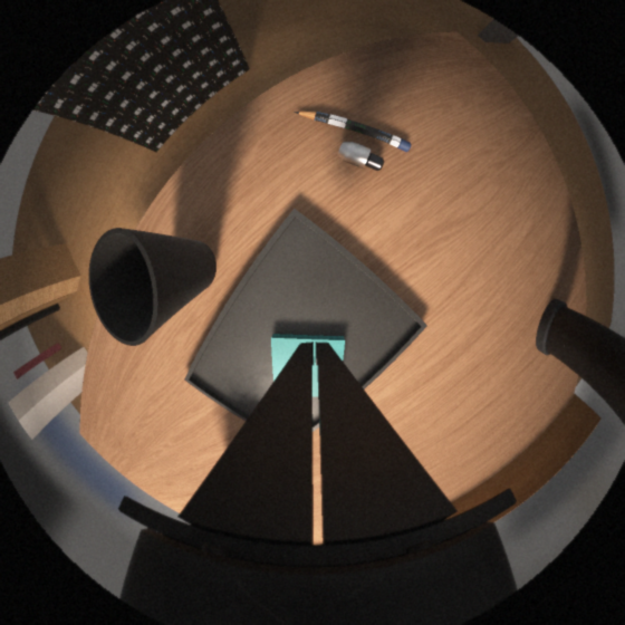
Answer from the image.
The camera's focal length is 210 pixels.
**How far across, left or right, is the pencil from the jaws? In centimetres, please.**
right: 3.7 centimetres

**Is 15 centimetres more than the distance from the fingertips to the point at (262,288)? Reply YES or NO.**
YES

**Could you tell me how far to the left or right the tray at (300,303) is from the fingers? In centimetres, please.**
left: 1.1 centimetres

